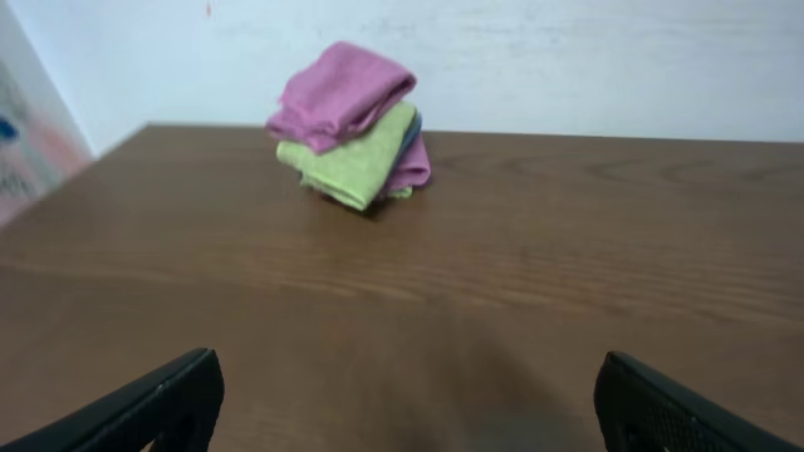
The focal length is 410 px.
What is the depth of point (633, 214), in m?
0.468
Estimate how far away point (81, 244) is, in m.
0.454
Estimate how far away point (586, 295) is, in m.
0.376
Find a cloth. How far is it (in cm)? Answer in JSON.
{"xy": [342, 93], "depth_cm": 44.8}
